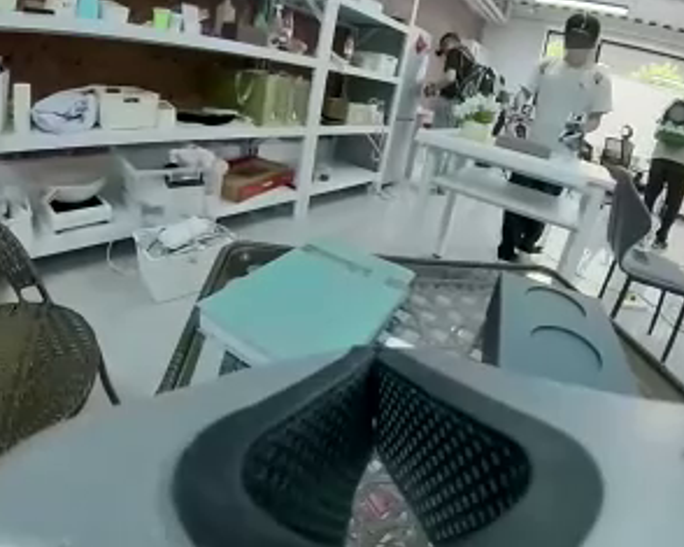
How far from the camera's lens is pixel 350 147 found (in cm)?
299.9

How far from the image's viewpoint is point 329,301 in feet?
1.36

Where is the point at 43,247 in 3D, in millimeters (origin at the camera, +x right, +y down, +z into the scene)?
(-1164, -35, 1170)

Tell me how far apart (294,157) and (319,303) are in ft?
8.33

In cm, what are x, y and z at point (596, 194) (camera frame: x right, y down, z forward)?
(93.3, -24.6, 108.5)

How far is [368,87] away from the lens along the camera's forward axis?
105.75 inches

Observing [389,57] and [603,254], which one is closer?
[389,57]

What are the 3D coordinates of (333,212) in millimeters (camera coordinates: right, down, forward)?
(-60, -426, 2480)

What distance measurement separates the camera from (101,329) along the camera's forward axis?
1185 mm

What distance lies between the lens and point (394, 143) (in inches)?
116.77

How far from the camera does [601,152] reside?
469.6 cm

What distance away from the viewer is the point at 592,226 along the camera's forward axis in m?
1.15

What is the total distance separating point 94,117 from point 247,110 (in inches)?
32.23

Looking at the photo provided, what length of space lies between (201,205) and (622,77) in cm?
625.0

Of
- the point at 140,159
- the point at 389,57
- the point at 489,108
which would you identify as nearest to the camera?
the point at 489,108

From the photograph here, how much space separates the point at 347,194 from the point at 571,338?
2.58 metres

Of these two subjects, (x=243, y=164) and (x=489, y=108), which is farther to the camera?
(x=243, y=164)

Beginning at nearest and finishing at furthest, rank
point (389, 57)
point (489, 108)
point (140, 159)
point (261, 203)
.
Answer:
point (489, 108) < point (140, 159) < point (261, 203) < point (389, 57)

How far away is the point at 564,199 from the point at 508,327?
155.7cm

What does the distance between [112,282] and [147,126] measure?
67.5 centimetres

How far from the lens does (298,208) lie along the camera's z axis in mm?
2261

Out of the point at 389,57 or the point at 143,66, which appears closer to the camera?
the point at 143,66

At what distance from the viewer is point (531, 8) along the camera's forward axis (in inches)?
159.28
